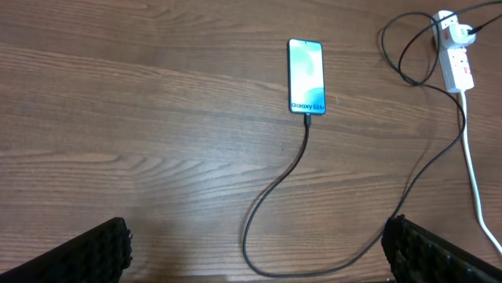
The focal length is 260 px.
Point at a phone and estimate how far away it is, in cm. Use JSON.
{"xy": [307, 95], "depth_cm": 50.6}
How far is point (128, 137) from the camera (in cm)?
41.8
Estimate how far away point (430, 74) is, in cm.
60.7
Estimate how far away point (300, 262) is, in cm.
45.0
